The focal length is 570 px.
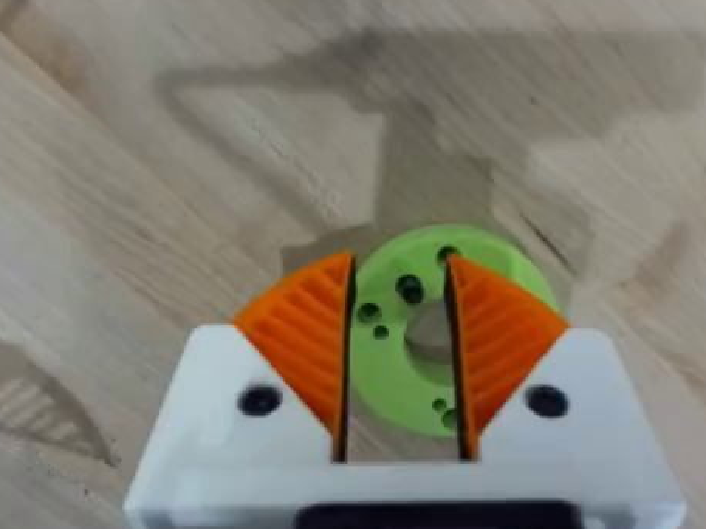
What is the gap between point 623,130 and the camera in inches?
8.47

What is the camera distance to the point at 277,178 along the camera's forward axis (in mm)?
226

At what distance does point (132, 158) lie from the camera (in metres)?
0.227

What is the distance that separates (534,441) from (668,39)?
176mm

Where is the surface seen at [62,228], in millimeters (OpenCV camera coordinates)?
(-117, -15, 236)

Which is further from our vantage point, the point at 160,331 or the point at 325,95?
the point at 160,331

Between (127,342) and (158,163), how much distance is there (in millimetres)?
78

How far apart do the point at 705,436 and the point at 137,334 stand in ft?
0.840

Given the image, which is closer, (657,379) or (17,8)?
(17,8)

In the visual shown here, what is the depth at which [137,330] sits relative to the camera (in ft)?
0.808

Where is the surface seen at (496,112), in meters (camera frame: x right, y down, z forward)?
(0.056, -0.059, 0.215)

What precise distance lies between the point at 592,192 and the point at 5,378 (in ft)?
0.852

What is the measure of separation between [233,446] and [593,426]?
0.071 meters

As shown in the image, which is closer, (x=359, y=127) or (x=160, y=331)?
(x=359, y=127)

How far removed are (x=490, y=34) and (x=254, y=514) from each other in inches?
7.17

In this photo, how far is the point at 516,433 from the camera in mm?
111

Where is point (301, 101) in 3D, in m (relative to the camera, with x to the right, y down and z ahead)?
(-0.020, -0.063, 0.218)

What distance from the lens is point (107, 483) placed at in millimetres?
267

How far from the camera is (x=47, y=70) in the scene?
8.66 inches

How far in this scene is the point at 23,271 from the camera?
241 millimetres

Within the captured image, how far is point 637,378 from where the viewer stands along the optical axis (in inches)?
9.56
